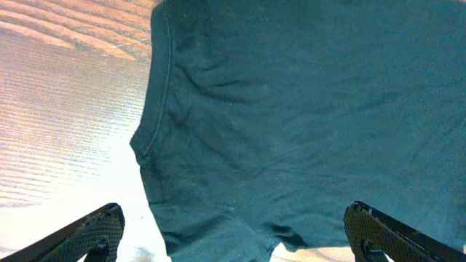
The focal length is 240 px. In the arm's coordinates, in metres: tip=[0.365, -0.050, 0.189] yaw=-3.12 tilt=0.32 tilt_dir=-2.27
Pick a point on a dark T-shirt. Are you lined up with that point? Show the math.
Dark T-shirt: pixel (303, 120)
Where the gripper would land: (199, 124)
Offset right in the picture ≈ 0.134 m
Offset up in the picture ≈ 0.000 m
Picture right, in the arm's axes = (cos(yaw), sin(yaw)) = (cos(-3.12), sin(-3.12)) = (-1.000, -0.022)
Picture up, in the arm's axes = (-sin(yaw), cos(yaw)) = (0.022, -1.000)
Move = offset right · picture right + offset up · picture up = 0.134 · (-1.000, -0.022) + 0.000 · (0.022, -1.000) = (-0.134, -0.003) m
Goal = tip + move = (0.365, -0.050) + (-0.134, -0.003) = (0.231, -0.053) m
Length of the move = √((-0.134)² + (-0.003)²) = 0.134 m
Lined up (within 0.02 m)? 0.134 ≥ 0.02, so no
